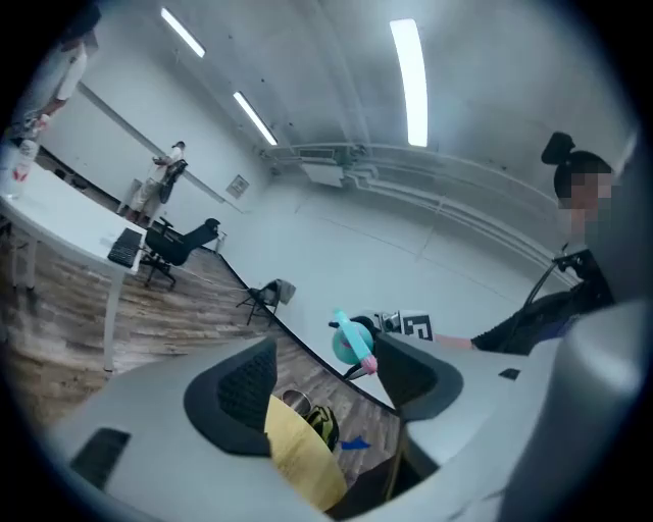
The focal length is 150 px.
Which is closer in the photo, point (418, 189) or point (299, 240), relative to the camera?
point (418, 189)

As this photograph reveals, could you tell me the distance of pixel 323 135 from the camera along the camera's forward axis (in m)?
2.73

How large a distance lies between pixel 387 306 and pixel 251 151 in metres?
5.19

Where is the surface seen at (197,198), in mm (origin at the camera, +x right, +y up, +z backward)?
(-3346, 1580, -3172)

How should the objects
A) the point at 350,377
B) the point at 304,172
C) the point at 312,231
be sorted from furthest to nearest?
the point at 304,172, the point at 312,231, the point at 350,377

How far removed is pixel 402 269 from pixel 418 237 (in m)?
0.65

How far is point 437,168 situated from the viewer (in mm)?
2070

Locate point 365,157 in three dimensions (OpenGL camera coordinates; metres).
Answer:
(0.777, 1.971, -2.624)

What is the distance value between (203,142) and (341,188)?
3.62 metres

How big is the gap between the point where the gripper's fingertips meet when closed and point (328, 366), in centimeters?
266.4

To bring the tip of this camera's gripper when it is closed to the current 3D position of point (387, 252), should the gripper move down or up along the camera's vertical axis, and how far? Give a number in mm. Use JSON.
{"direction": "up", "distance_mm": 160}

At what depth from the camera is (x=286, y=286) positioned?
2330mm

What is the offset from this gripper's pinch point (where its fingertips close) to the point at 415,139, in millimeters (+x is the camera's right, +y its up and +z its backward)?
(984, 1375, -1187)

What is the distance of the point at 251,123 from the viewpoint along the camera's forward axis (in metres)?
2.85

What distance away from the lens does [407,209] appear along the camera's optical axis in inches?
101.89

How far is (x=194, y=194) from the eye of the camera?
10.048ft

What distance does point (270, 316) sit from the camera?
280.4cm

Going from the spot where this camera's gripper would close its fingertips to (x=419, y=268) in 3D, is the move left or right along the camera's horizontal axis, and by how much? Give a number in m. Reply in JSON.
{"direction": "right", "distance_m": 1.468}

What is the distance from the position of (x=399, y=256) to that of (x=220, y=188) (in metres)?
4.68

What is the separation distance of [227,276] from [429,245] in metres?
4.23

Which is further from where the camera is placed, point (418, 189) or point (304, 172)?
point (304, 172)

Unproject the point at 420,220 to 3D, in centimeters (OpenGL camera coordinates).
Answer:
(168.0, 67.2, -242.6)

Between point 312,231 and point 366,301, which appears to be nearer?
point 366,301

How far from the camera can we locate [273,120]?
2704mm

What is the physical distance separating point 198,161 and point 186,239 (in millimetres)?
2586

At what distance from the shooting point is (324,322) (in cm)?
246.9

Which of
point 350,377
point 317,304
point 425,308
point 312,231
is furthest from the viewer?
point 312,231
